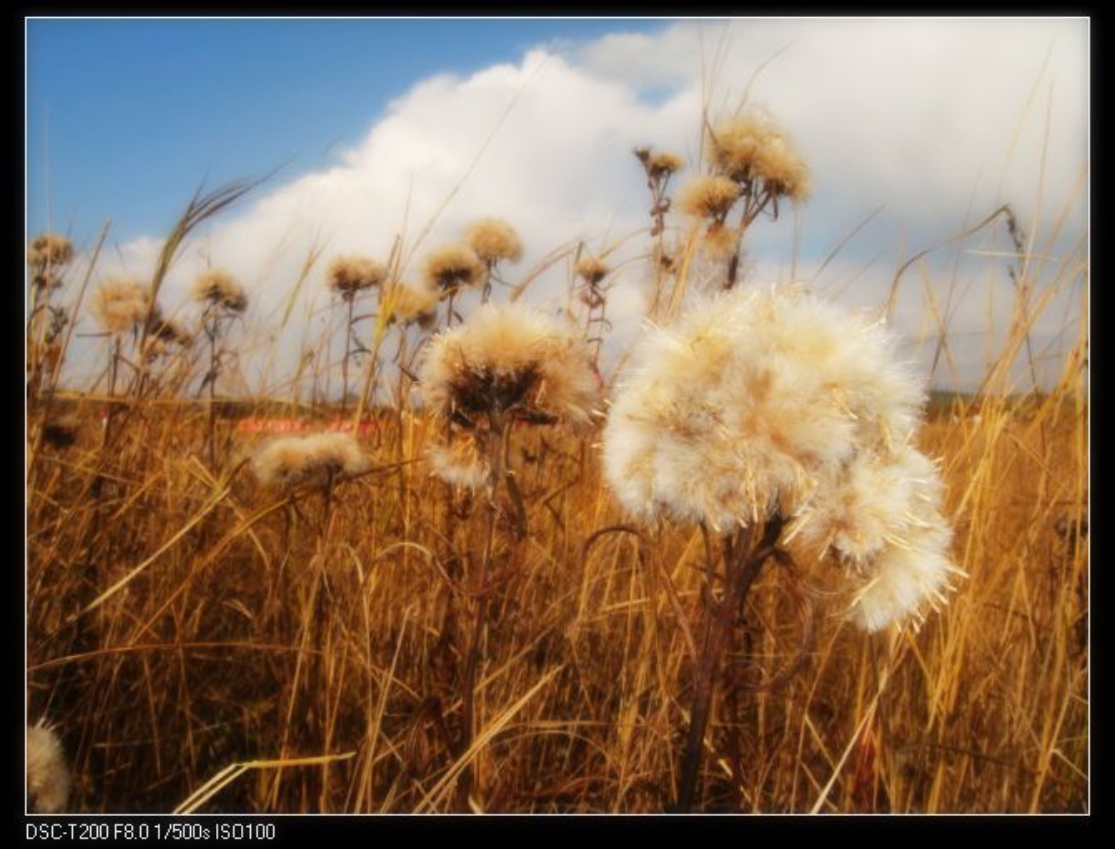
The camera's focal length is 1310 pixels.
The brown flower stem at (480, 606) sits twenty inches from the camera.
